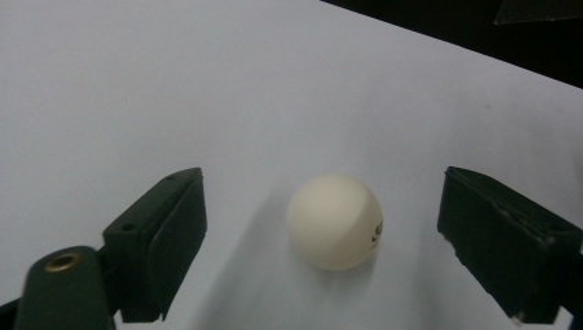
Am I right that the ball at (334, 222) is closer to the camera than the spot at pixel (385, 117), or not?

Yes

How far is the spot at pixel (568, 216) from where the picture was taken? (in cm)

Estimated at 17cm.

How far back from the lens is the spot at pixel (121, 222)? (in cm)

7cm or so.

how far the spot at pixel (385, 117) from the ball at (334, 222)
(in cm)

Close to 12cm.

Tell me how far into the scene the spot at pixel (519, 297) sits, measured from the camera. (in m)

0.07m from the camera.

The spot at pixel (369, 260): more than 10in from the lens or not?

No

